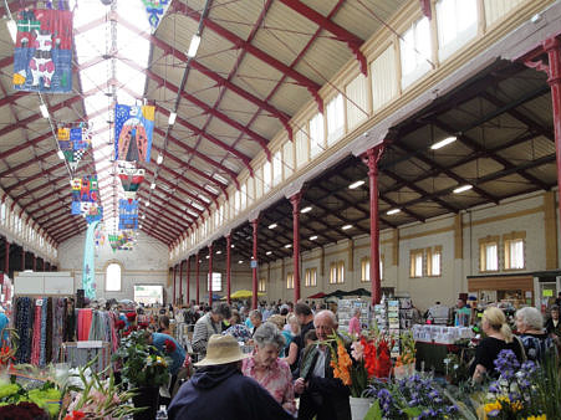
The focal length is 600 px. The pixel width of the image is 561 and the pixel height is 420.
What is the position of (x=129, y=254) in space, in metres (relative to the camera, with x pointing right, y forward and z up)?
(-15.32, 61.39, -4.50)

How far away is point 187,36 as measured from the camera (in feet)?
65.0

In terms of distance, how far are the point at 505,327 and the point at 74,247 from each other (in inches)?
2385

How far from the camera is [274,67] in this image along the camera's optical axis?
18.8m

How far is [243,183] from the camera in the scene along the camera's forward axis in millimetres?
31225

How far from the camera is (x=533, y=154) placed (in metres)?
18.6

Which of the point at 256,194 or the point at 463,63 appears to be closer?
the point at 463,63

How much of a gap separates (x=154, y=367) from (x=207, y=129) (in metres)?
21.8

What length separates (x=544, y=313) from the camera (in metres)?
16.1

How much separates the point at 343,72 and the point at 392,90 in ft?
10.5

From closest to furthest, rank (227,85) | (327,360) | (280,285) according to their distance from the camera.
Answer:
(327,360), (227,85), (280,285)

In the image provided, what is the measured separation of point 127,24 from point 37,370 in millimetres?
18477

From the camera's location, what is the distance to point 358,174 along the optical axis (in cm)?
2291

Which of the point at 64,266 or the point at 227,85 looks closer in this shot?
the point at 227,85

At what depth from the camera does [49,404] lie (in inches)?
103

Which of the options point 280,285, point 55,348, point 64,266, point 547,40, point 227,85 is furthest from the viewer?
point 64,266

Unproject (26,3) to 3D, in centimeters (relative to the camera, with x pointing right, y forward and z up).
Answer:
(-713, 1694, 582)

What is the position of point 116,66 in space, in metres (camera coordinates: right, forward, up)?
(-6.50, 23.86, 5.69)

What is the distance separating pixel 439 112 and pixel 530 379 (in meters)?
11.2

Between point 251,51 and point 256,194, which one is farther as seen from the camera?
point 256,194

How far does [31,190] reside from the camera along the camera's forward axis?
38550 mm

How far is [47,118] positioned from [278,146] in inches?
381

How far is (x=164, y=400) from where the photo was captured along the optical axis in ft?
24.2
